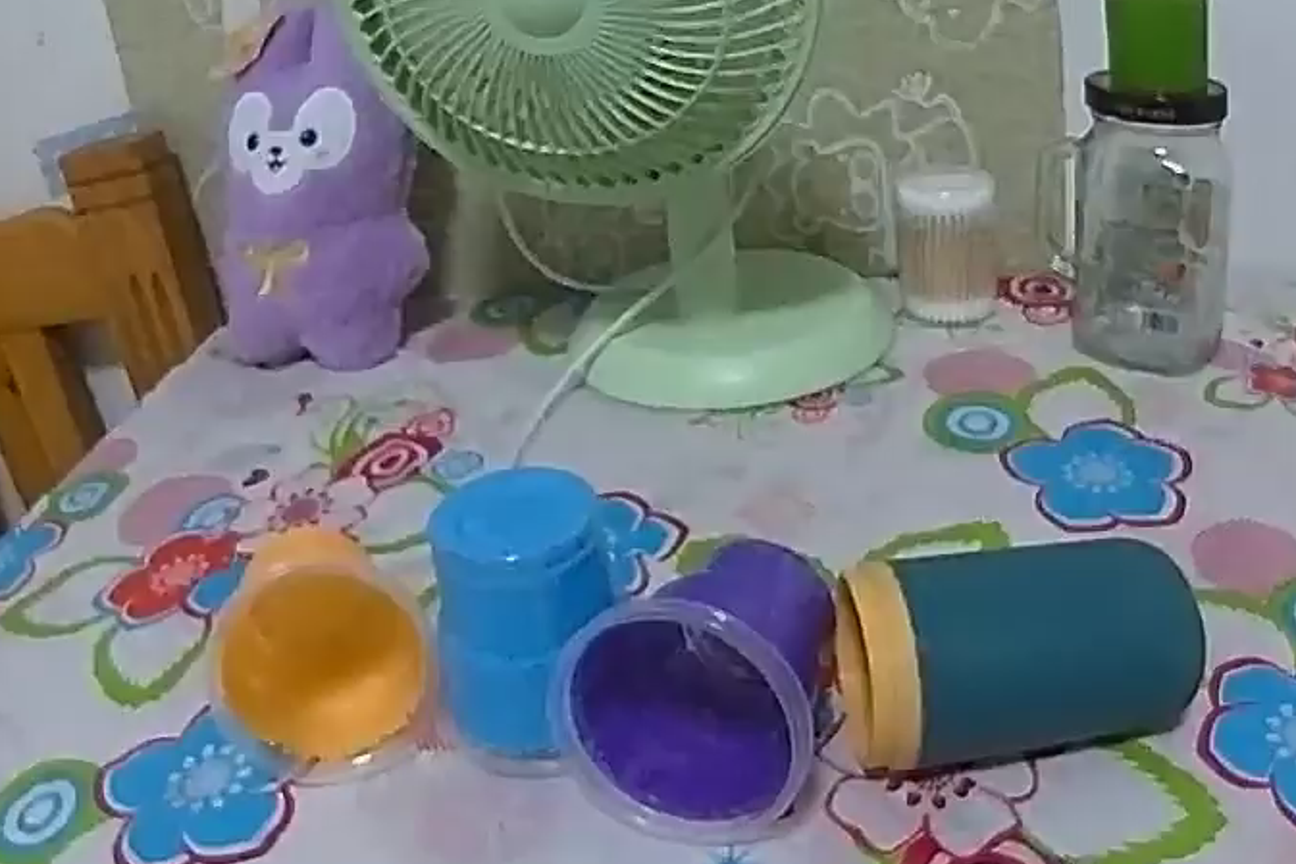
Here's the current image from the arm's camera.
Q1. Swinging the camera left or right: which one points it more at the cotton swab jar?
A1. right

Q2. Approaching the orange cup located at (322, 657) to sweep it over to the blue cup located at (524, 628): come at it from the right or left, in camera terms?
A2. left

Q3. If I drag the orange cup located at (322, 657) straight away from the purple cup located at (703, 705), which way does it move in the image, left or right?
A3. left

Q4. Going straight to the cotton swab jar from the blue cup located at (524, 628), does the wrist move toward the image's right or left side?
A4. right

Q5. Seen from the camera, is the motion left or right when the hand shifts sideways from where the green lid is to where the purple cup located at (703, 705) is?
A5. left

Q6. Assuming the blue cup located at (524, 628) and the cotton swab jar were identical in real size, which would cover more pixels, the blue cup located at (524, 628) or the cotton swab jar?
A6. the blue cup

